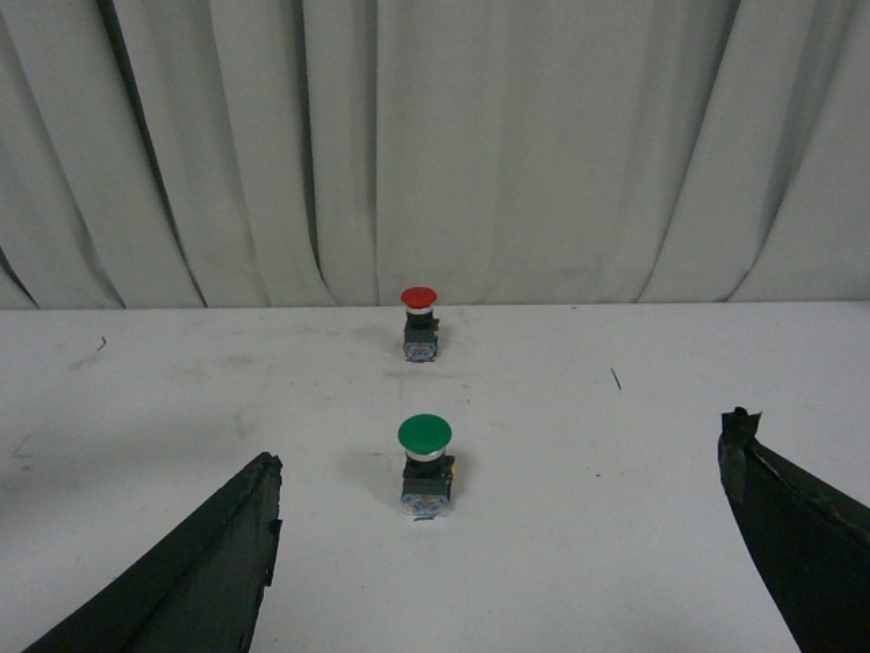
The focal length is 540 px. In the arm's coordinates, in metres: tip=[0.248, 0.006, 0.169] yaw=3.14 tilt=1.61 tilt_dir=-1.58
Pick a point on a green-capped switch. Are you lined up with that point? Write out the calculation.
Green-capped switch: pixel (426, 463)
Where the gripper would land, going straight down: below the picture
Gap right in the picture ≈ -0.018 m
Gap up in the picture ≈ 0.217 m
Picture right, in the arm's axes = (cos(yaw), sin(yaw)) = (cos(3.14), sin(3.14)) = (-1.000, 0.002)
Picture up, in the arm's axes = (-sin(yaw), cos(yaw)) = (-0.002, -1.000)
Move = gap right * picture right + gap up * picture up = -0.018 * (-1.000, 0.002) + 0.217 * (-0.002, -1.000) = (0.018, -0.217) m
New position = tip + move = (0.248, 0.006) + (0.018, -0.217) = (0.266, -0.211) m
Length of the move = sqrt(0.018^2 + (-0.217)^2) = 0.218 m
Lined up (within 0.02 m)? 0.218 >= 0.02, so no
